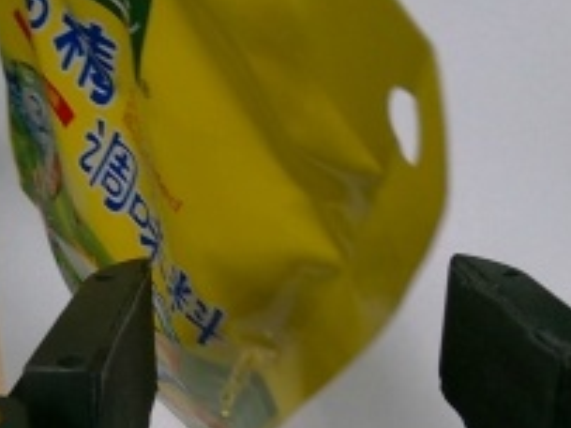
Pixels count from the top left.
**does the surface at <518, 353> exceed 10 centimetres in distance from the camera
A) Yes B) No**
B) No

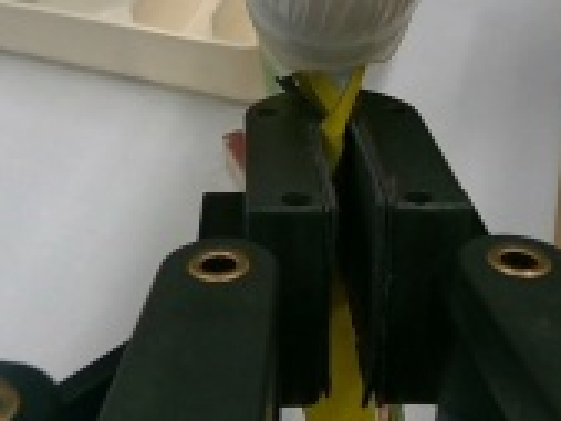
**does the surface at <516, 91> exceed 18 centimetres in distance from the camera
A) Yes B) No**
A) Yes

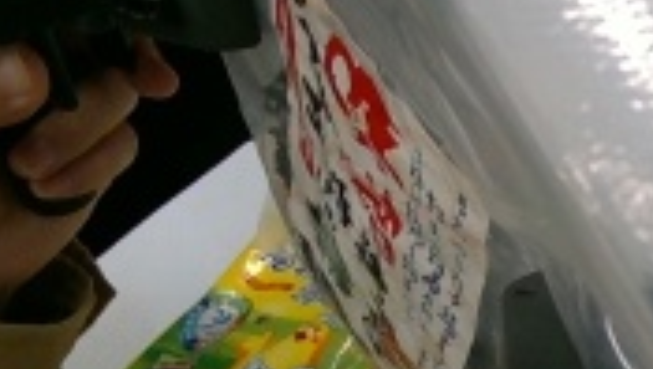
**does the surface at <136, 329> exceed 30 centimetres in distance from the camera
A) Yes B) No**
A) Yes

